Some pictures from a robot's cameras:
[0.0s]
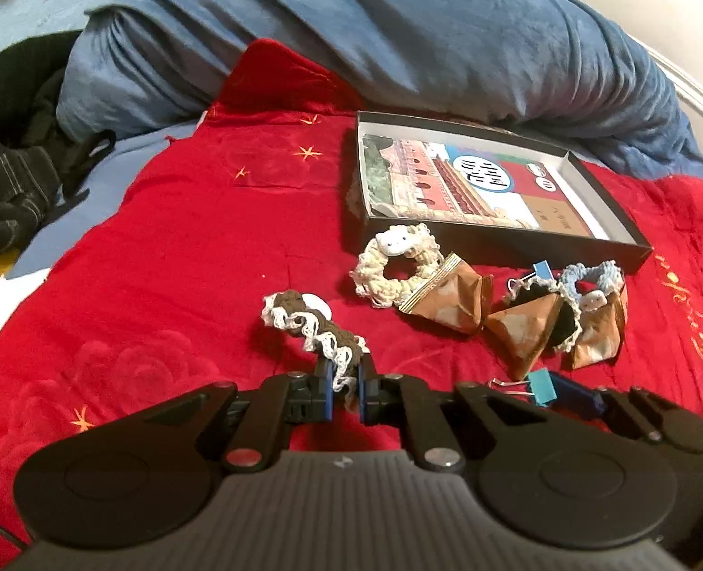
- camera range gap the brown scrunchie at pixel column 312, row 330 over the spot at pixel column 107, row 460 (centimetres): 9.9
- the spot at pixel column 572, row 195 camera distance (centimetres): 36.4
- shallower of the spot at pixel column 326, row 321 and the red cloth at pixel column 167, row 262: spot at pixel column 326, row 321
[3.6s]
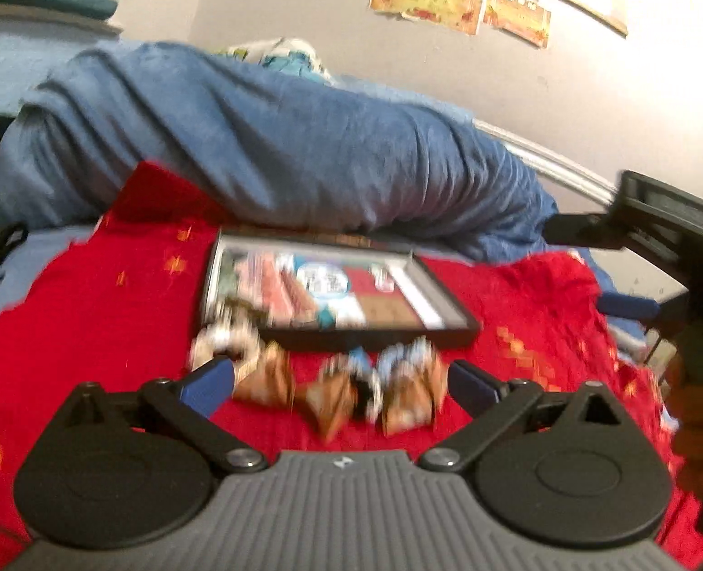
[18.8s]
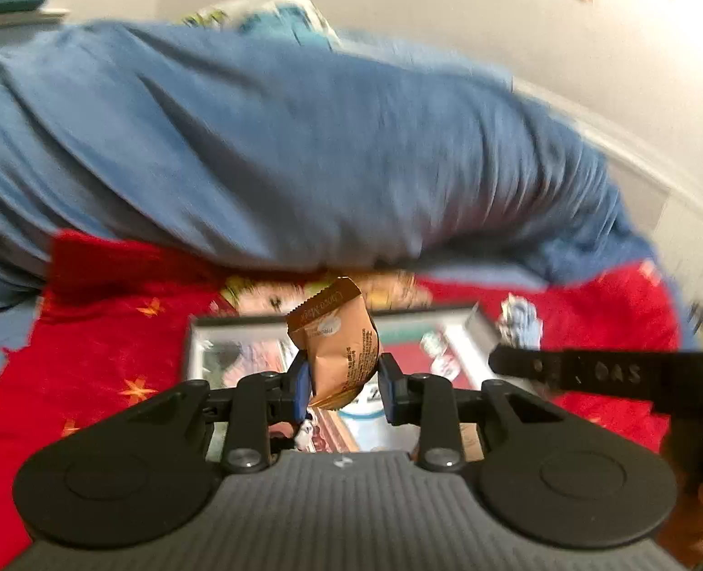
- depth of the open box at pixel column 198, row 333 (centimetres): 29.1
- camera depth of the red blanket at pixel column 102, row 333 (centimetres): 27.8
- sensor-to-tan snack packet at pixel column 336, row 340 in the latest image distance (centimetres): 13.8
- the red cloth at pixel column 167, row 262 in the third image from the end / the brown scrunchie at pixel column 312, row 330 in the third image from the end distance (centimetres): 14.6
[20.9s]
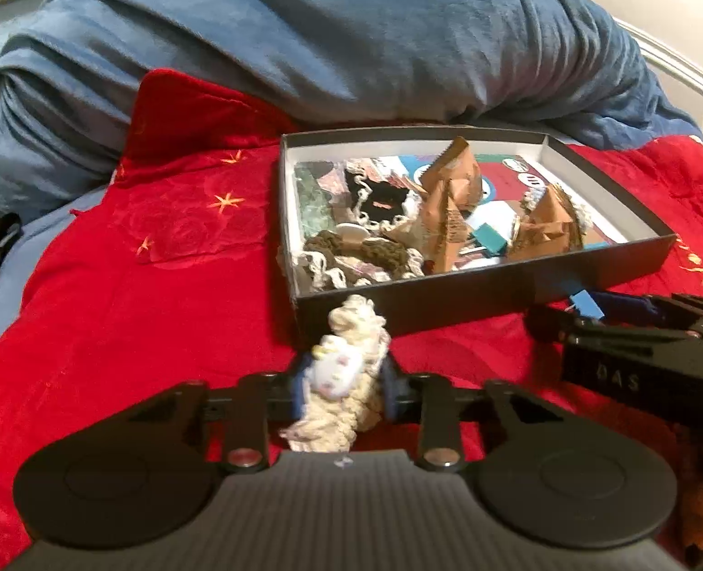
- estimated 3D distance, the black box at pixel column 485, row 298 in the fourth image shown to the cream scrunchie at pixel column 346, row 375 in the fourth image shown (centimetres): 9.4
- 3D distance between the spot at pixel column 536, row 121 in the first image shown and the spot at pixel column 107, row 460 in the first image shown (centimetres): 68.7
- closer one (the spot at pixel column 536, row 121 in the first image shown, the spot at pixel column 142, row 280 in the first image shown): spot at pixel column 142, row 280 in the first image shown
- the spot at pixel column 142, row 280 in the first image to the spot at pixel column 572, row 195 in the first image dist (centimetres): 47.8
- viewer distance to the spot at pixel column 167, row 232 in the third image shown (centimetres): 29.3
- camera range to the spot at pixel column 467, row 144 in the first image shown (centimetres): 39.5
